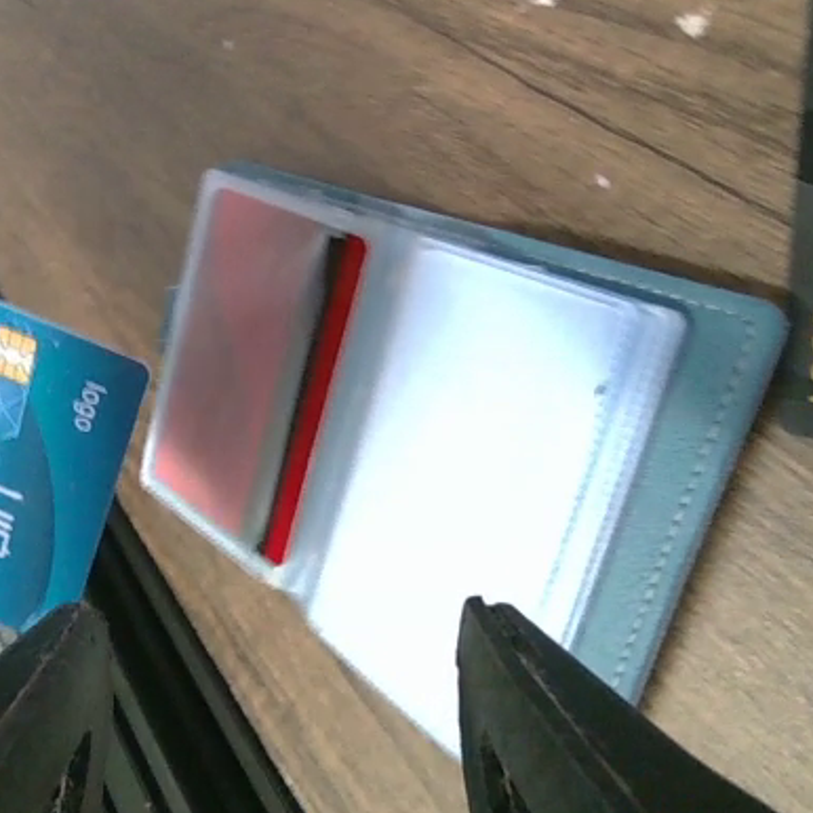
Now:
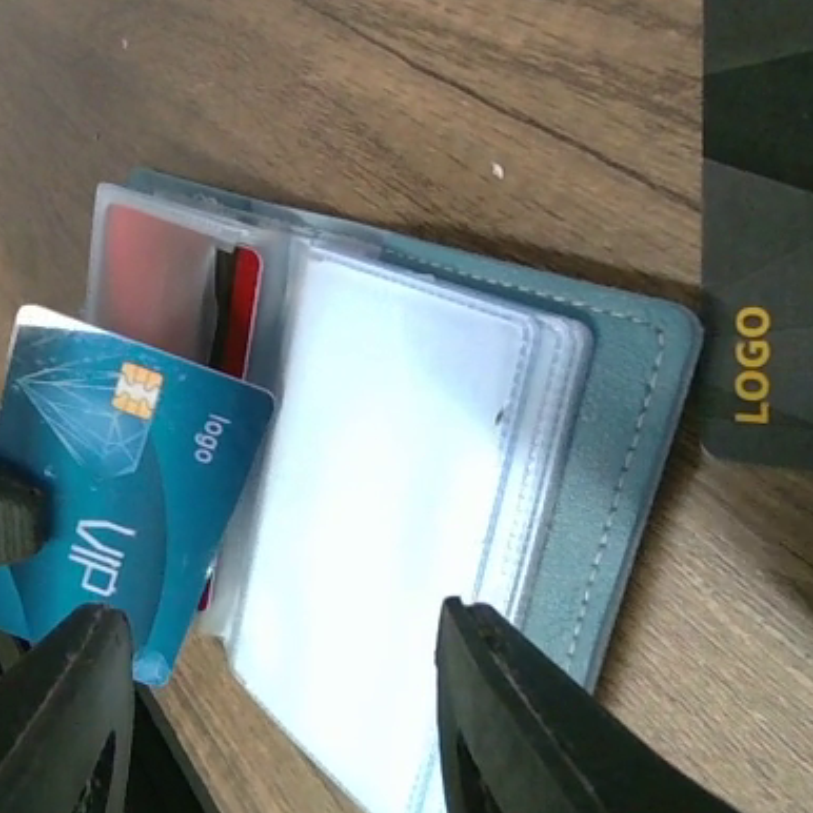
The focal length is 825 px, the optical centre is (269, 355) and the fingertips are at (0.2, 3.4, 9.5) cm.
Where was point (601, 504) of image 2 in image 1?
[685, 469]
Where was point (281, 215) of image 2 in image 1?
[385, 209]
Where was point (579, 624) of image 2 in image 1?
[658, 573]
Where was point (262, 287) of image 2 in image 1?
[366, 272]
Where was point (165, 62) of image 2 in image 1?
[270, 64]
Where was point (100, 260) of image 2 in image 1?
[202, 240]
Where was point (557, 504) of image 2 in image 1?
[645, 468]
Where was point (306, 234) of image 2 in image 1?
[410, 227]
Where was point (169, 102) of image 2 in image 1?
[272, 101]
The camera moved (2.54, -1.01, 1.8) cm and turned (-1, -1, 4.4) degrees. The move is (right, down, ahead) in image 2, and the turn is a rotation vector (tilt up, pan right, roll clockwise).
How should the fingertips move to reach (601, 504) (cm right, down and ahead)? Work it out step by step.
Match in image 1: (685, 469)
Lens distortion: small
With the camera's turn undone = (685, 469) rotated by (1, 1, -4.4) degrees = (709, 422)
Shift in x = 709 - 601 = 108 px
Pixels from centre = 709 - 269 = 440 px
Depth = (focal length * move right - pixels from centre * move ahead) / shift = (825 * 2.54 - 440 * 1.8) / 108 = (2095.5 - 792) / 108 = 1303.5 / 108 = 12.1 cm
Right of the camera = (x - centre x) * depth / focal length = (601 - 269) * 12.1 / 825 = 4.9 cm
Down from the camera = (y - centre y) * depth / focal length = (504 - 355) * 12.1 / 825 = 2.2 cm
From the fingertips = (right, down, depth) - fingertips = (4.9, 2.2, 12.1) - (0.2, 3.4, 9.5) = (4.7, -1.2, 2.6) cm
Between the fingers? no
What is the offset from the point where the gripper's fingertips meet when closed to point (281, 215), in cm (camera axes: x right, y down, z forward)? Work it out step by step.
Match in image 1: (385, 209)
Lens distortion: small
With the camera's turn undone = (385, 209) rotated by (1, 1, -4.4) degrees = (388, 185)
Shift in x = 388 - 281 = 107 px
Pixels from centre = 388 - 269 = 119 px
Depth = (focal length * move right - pixels from centre * move ahead) / shift = (825 * 2.54 - 119 * 1.8) / 107 = (2095.5 - 214.2) / 107 = 1881.3 / 107 = 17.6 cm
Right of the camera = (x - centre x) * depth / focal length = (281 - 269) * 17.6 / 825 = 0.3 cm
Down from the camera = (y - centre y) * depth / focal length = (215 - 355) * 17.6 / 825 = -3.0 cm
From the fingertips = (right, down, depth) - fingertips = (0.3, -3.0, 17.6) - (0.2, 3.4, 9.5) = (0.1, -6.4, 8.1) cm
Between the fingers? no
